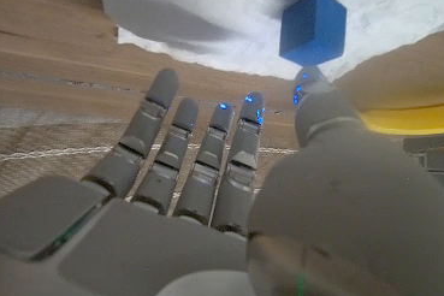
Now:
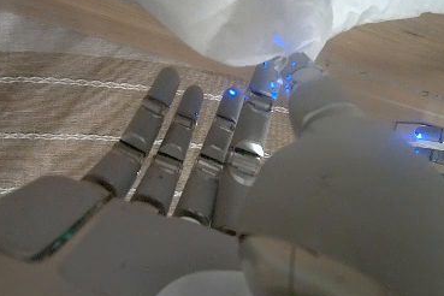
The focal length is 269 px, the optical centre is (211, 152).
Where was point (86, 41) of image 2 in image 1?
out of view
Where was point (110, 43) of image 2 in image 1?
[29, 111]
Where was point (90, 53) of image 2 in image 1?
[7, 124]
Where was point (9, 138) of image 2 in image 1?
out of view
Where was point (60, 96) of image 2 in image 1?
out of view
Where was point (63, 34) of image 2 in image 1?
out of view
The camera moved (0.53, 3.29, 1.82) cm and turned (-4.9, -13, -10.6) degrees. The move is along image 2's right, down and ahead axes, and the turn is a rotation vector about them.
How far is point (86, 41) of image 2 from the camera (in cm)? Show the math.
Match in image 1: out of view, so can't triangulate
Depth by eye ≈ 54.8 cm
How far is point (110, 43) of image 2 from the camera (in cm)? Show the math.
Match in image 1: (29, 111)
Lens distortion: small, but non-square pixels can throw off triangulation
Depth by eye ≈ 53.6 cm
